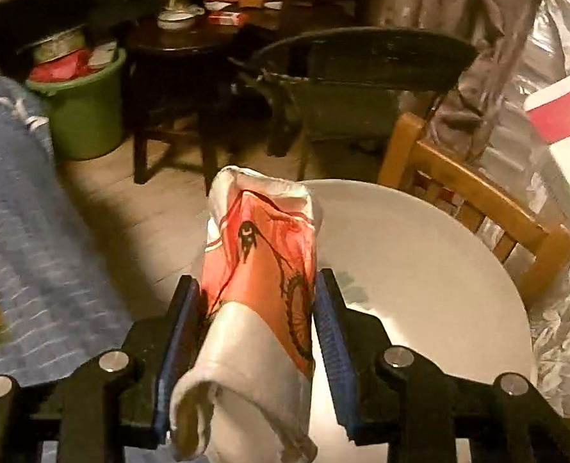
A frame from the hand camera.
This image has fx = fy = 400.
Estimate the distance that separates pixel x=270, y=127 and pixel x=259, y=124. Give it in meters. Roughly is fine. 0.04 m
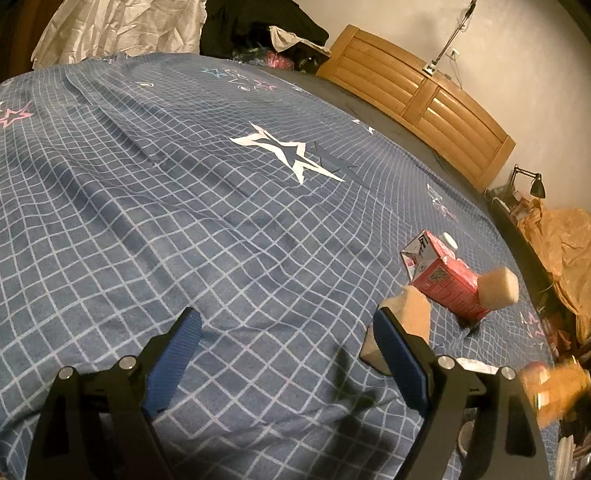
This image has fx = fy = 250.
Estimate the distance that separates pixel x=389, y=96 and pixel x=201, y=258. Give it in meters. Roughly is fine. 1.82 m
